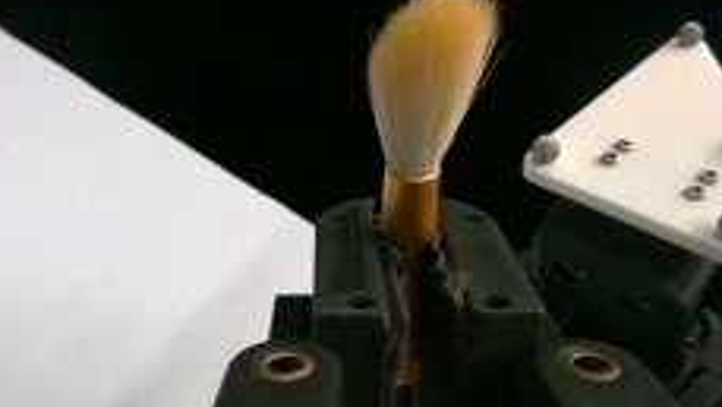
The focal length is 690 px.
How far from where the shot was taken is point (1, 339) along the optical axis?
0.288 m

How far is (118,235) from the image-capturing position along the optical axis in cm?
38.1

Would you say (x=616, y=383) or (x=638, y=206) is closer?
(x=616, y=383)

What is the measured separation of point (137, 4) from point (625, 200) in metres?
1.171

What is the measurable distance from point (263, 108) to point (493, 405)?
3.717ft

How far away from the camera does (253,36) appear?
1144mm

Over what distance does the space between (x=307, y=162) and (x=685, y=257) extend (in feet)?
3.400

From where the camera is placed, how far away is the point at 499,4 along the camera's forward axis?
102.2cm

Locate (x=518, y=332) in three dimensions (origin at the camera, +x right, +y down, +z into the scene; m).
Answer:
(0.018, 0.015, 0.077)

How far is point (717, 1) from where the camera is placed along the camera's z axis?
3.092ft

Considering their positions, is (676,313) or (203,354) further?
(203,354)

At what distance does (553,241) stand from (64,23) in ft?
4.145

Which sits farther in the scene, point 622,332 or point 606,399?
point 622,332

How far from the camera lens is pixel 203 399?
31.9 centimetres

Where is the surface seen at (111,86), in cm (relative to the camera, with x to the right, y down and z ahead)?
(-46.4, -21.6, 126.6)

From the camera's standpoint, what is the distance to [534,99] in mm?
1054

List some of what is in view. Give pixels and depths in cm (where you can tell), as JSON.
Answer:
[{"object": "gold ferrule", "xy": [411, 206], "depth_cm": 9.7}, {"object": "bristles", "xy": [433, 61]}]

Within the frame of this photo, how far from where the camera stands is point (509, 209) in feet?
3.689
